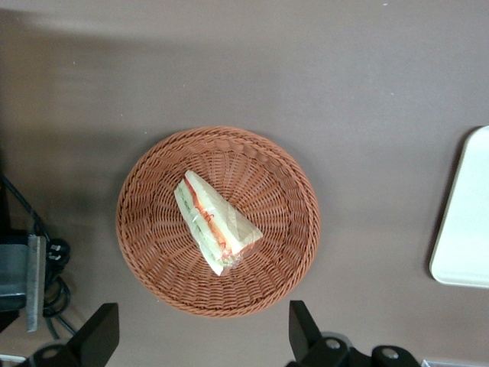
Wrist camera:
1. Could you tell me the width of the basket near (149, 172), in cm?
around 28.7 centimetres
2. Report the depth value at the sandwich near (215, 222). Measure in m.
around 0.373 metres
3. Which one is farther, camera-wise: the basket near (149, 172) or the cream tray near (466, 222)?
the cream tray
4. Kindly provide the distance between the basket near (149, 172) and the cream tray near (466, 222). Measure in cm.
around 50.3 centimetres
